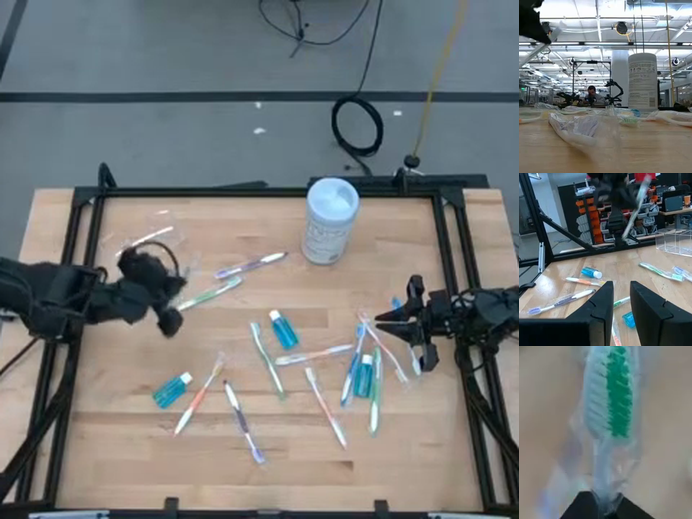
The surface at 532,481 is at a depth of 0.344 meters.
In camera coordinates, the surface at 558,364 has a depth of 0.469 meters.
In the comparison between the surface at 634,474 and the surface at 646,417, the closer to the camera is the surface at 634,474.
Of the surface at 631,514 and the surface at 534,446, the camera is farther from the surface at 534,446.
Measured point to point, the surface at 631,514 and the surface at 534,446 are 0.299 meters apart.
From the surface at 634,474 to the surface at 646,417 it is 0.086 meters.
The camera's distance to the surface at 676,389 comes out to 0.451 meters.
